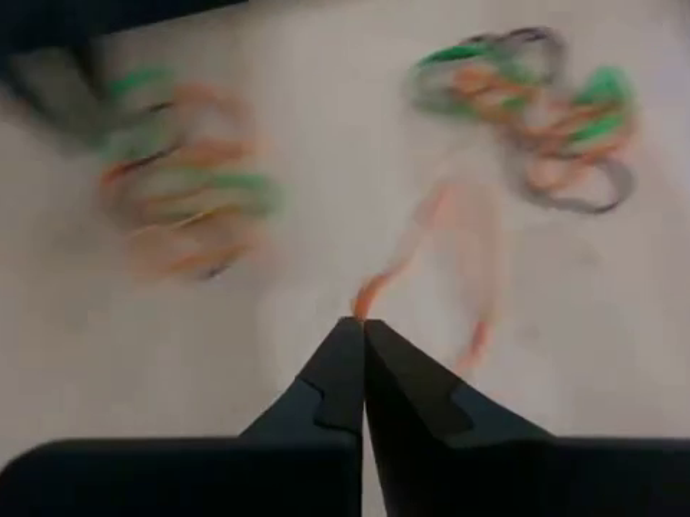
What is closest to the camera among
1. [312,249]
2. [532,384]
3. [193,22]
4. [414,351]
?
[414,351]

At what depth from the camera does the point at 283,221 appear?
27.9 cm

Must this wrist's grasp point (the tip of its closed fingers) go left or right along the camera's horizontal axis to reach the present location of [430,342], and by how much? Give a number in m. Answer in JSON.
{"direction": "right", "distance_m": 0.041}

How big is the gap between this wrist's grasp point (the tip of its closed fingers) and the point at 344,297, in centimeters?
15.3

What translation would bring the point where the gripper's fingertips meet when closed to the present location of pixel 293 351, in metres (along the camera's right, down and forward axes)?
(-0.033, 0.032, 0.144)

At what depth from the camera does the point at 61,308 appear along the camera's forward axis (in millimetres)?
268

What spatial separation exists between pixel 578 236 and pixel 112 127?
0.301 metres

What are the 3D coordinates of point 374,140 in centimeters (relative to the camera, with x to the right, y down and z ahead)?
(1.8, -7.4, 29.4)

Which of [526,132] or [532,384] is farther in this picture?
[526,132]

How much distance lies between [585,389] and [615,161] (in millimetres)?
135

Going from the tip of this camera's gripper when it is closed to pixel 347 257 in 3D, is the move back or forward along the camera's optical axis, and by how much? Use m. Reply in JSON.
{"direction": "forward", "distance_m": 0.160}

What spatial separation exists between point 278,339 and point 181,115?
6.55 inches

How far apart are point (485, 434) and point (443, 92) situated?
27.8 centimetres

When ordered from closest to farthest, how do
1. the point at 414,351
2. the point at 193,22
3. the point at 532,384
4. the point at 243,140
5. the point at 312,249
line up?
the point at 414,351
the point at 532,384
the point at 312,249
the point at 243,140
the point at 193,22

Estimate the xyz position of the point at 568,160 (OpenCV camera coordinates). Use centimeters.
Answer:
(13.1, -5.8, 28.2)

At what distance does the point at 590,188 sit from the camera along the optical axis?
0.276 m

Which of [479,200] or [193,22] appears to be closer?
[479,200]

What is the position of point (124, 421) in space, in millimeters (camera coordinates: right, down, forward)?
(-120, 89, 245)

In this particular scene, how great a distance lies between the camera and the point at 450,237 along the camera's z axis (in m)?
0.271

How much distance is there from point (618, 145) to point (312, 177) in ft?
0.596

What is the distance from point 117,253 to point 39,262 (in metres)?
0.051

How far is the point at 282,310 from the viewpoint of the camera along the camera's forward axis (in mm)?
262

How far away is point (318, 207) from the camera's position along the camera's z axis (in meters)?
0.281

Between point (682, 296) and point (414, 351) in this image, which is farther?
point (682, 296)

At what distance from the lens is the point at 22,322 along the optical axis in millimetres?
266

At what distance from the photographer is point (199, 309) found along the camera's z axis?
0.866ft

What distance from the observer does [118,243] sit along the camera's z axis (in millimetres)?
280
